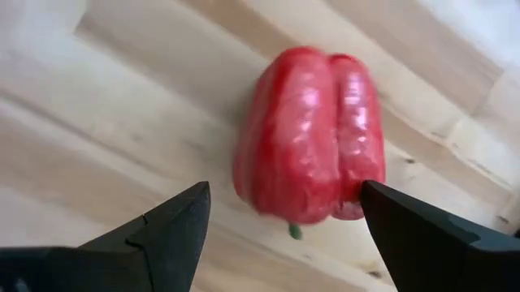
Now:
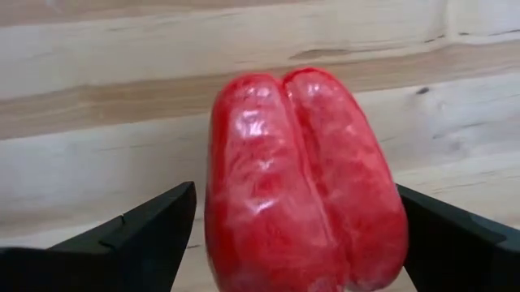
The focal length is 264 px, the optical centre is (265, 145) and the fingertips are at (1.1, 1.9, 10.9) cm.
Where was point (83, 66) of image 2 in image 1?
out of view
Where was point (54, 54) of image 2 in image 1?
out of view
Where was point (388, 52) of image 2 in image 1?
[408, 120]
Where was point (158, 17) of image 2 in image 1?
out of view
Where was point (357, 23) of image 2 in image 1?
[405, 88]
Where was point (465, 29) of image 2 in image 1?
[458, 143]
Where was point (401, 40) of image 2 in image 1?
[420, 119]
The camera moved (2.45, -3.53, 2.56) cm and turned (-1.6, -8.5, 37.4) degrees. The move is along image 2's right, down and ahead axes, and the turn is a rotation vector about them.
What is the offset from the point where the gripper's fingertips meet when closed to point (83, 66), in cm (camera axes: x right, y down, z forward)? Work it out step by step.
Match in image 1: out of view, so can't triangulate
Estimated depth ≈ 11.1 cm
Right of the camera ≈ -7.8 cm
Down from the camera ≈ -3.4 cm
From the fingertips = (right, down, depth) − fingertips = (-7.8, -3.4, 11.1) − (1.1, 1.9, 10.9) = (-8.9, -5.3, 0.2) cm
Would the fingertips close on that exact spot? no
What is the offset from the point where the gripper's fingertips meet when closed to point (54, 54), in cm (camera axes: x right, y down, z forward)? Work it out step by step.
Match in image 1: out of view, so can't triangulate
Estimated depth ≈ 10.8 cm
Right of the camera = (x − centre x) × depth / focal length = (54 − 265) × 10.8 / 264 = -8.6 cm
Down from the camera = (y − centre y) × depth / focal length = (54 − 145) × 10.8 / 264 = -3.7 cm
From the fingertips = (right, down, depth) − fingertips = (-8.6, -3.7, 10.8) − (1.1, 1.9, 10.9) = (-9.7, -5.6, -0.1) cm
Would the fingertips close on that exact spot? no
